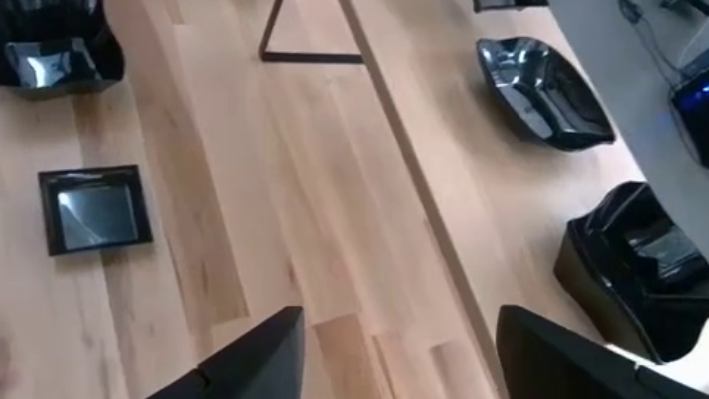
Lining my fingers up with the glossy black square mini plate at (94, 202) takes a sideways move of 19.8 cm left.
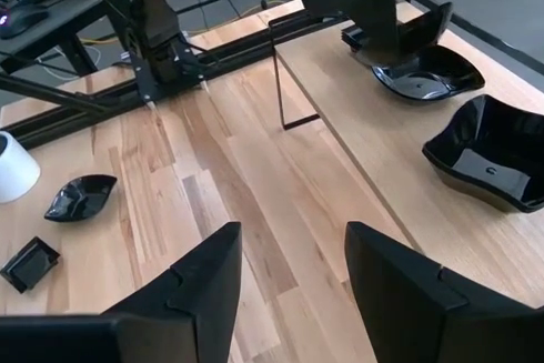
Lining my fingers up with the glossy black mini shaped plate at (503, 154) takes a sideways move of 18.7 cm right.
